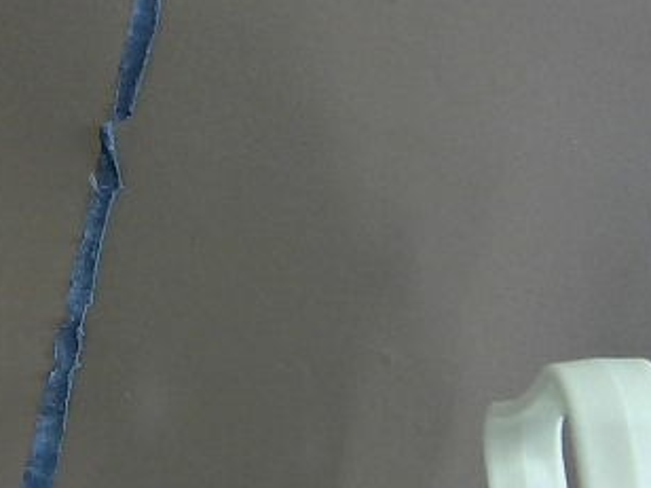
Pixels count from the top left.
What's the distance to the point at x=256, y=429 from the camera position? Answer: Around 34.2 cm.
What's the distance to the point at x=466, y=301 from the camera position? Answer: Around 35.3 cm.
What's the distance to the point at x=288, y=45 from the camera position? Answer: Around 33.3 cm.
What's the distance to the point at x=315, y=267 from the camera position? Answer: Around 34.1 cm.
